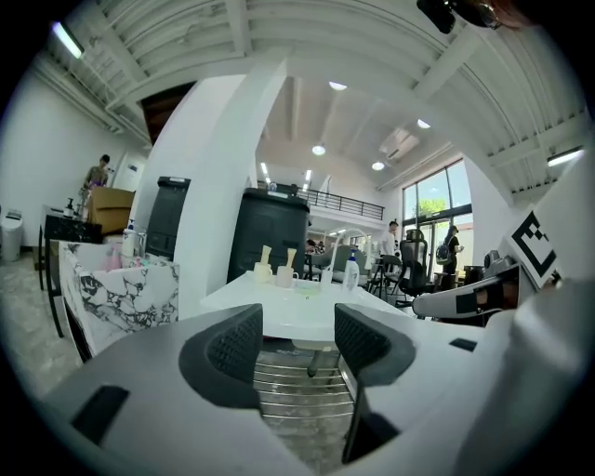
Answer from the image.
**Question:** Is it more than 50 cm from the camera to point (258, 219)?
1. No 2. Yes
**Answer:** 2. Yes

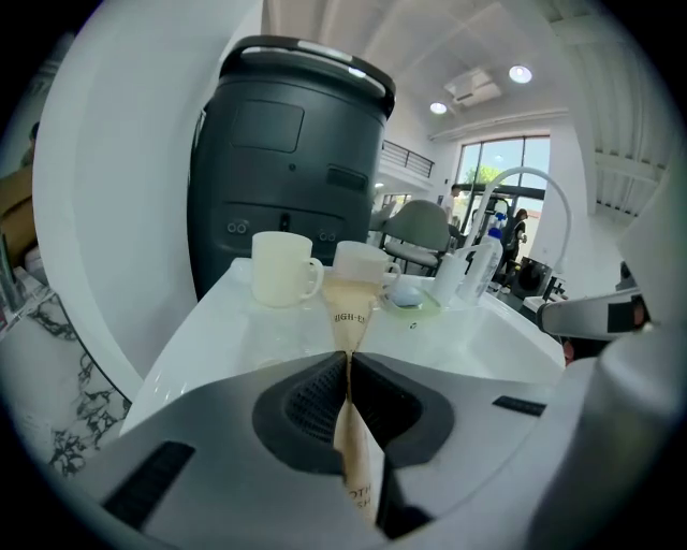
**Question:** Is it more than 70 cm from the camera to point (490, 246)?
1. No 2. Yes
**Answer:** 1. No

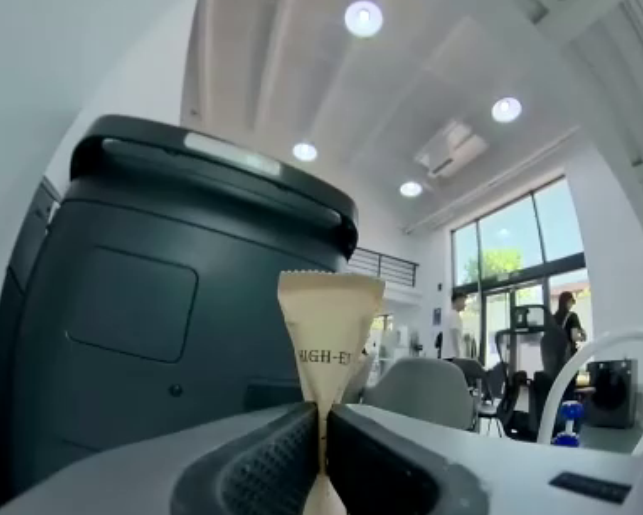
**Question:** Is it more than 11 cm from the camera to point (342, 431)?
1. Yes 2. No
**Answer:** 2. No

